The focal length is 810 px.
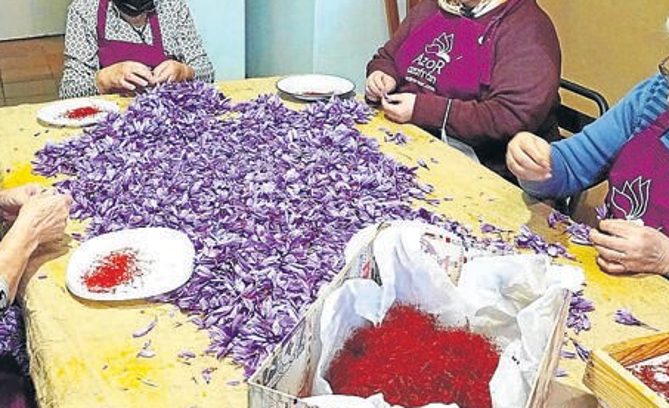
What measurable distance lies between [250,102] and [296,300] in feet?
3.72

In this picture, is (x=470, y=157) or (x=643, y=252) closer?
(x=643, y=252)

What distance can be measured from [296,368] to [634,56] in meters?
2.44

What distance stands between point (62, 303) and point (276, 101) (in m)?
1.14

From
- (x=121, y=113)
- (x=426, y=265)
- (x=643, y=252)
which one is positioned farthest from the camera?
(x=121, y=113)

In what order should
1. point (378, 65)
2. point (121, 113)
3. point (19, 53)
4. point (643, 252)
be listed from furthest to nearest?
point (19, 53) → point (378, 65) → point (121, 113) → point (643, 252)

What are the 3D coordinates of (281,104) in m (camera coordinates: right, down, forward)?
(-0.16, -0.30, 2.42)

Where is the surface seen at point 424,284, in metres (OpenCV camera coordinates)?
(0.14, 0.12, 1.25)

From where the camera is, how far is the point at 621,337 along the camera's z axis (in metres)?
1.42

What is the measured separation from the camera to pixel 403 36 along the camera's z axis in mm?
2785

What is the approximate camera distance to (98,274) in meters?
1.51

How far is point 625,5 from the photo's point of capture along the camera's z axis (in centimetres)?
305

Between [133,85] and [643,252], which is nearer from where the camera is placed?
[643,252]

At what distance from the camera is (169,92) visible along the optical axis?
7.94 feet

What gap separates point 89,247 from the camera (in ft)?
5.23

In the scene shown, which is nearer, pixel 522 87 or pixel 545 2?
pixel 522 87

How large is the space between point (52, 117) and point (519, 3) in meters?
1.44

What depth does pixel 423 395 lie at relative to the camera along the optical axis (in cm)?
108

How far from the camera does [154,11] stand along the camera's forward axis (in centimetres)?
285

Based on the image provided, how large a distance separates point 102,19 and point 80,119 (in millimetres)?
667

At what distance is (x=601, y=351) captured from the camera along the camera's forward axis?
116 centimetres

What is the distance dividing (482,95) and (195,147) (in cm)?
94

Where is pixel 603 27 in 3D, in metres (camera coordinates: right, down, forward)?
(1.05, -0.69, 3.18)
